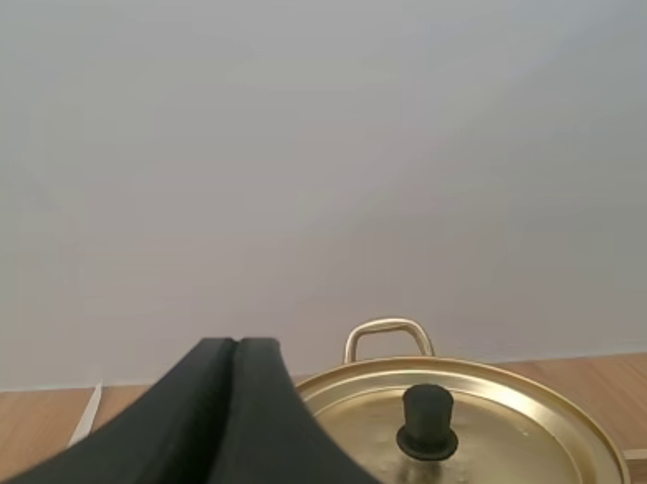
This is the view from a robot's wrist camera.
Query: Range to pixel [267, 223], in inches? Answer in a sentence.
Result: In this image, the depth of pixel [267, 223] is roughly 18.9 inches.
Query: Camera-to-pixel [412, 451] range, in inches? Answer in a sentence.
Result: Measured from the camera, pixel [412, 451] is 11.6 inches away.
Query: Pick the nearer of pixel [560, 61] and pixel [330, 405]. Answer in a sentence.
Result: Checking pixel [560, 61] against pixel [330, 405], the one with less depth is pixel [330, 405].
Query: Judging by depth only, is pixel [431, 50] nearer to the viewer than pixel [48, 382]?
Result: Yes.
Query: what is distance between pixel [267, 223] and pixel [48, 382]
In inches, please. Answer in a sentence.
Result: The segment joining pixel [267, 223] and pixel [48, 382] has a length of 8.7 inches.
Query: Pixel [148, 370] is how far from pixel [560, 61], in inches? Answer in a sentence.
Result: Pixel [560, 61] and pixel [148, 370] sit about 15.3 inches from each other.
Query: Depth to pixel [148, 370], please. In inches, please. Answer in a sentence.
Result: In camera coordinates, pixel [148, 370] has a depth of 20.3 inches.
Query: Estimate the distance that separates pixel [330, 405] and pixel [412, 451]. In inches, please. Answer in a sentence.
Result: The distance from pixel [330, 405] to pixel [412, 451] is 2.5 inches.
